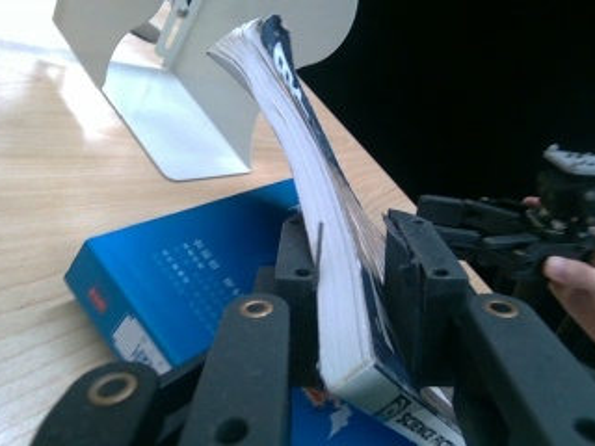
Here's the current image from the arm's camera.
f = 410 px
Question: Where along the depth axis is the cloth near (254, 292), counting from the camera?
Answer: I can't spot any cloth.

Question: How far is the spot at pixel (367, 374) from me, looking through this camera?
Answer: The camera's distance to the spot at pixel (367, 374) comes out to 6.7 cm.

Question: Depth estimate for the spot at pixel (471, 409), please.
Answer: Relative to the camera, the spot at pixel (471, 409) sits at a depth of 6.5 cm.

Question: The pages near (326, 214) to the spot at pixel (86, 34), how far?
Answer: Taking depth into account, the pages near (326, 214) and the spot at pixel (86, 34) are 26.5 cm apart.

